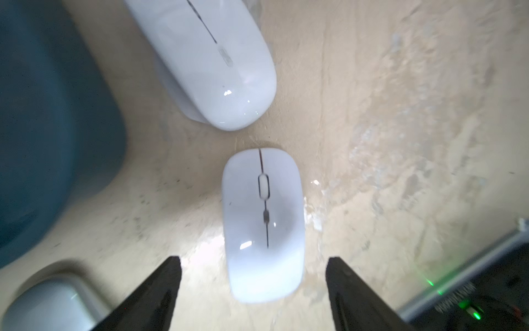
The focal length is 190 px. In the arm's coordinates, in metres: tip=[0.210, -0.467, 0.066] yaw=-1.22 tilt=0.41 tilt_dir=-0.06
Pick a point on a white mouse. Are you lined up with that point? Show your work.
White mouse: pixel (261, 181)
Where the gripper would land: (248, 237)
Gap right in the picture ≈ 0.010 m
Gap up in the picture ≈ 0.035 m
Picture right, in the arm's axes = (cos(yaw), sin(yaw)) = (cos(-1.22), sin(-1.22)) = (0.344, -0.939)
Picture up, in the arm's axes = (-sin(yaw), cos(yaw)) = (0.939, 0.344)
Move = gap right × picture right + gap up × picture up = 0.010 × (0.344, -0.939) + 0.035 × (0.939, 0.344) = (0.036, 0.003) m
New position = tip + move = (0.210, -0.467) + (0.036, 0.003) = (0.246, -0.464) m
Distance to move = √(0.036² + 0.003²) = 0.036 m
Lined up (within 0.02 m)? 0.036 ≥ 0.02, so no
